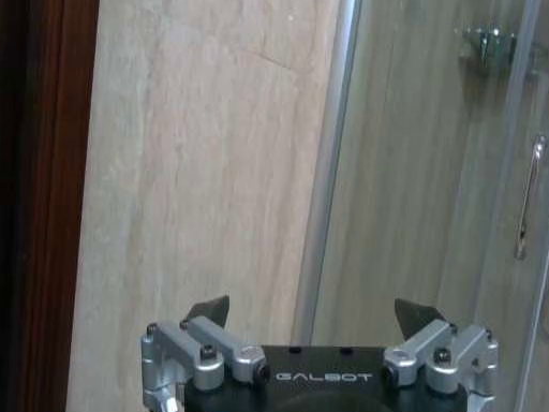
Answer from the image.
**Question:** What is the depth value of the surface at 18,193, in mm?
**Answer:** 504 millimetres

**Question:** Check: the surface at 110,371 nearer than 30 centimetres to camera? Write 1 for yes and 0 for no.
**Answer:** 0

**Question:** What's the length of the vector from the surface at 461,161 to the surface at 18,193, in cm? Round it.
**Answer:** 69 centimetres

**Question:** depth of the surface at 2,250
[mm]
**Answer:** 525 millimetres

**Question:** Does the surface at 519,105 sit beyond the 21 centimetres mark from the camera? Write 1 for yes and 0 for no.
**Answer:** 1

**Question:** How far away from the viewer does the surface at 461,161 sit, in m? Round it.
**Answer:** 0.59 metres

